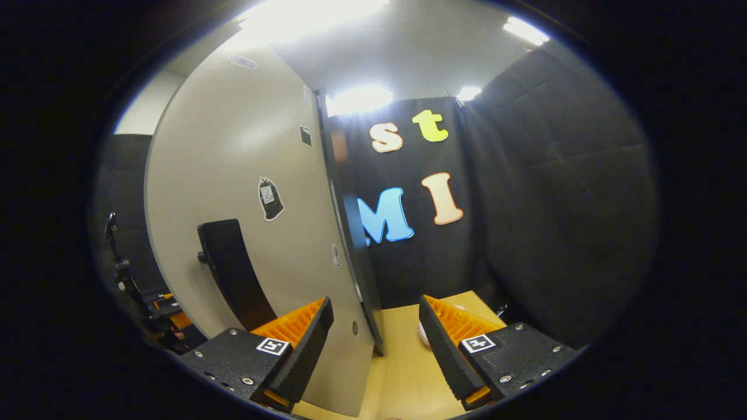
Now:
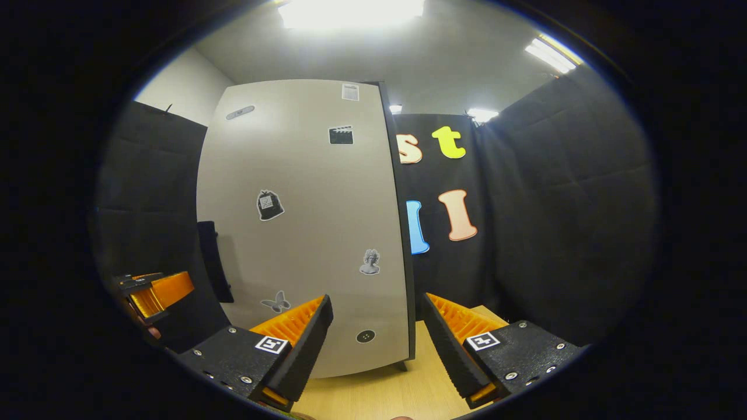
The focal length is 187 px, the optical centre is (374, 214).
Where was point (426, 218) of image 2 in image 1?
[409, 204]
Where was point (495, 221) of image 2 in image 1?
[483, 203]
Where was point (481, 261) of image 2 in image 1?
[470, 244]
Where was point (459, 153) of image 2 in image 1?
[441, 136]
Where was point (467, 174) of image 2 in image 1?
[450, 156]
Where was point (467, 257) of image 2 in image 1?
[455, 241]
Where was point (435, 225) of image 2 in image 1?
[419, 210]
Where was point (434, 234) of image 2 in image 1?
[418, 219]
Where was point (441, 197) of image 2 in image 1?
[424, 181]
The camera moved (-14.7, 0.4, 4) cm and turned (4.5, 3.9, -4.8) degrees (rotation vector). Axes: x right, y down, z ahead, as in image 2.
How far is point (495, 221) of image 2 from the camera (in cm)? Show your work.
Same point in image 1: (483, 203)
Lens distortion: too large to triangulate
Depth ≈ 89.5 cm
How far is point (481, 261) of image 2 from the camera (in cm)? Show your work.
Same point in image 1: (470, 244)
Lens distortion: too large to triangulate
Depth ≈ 87.1 cm
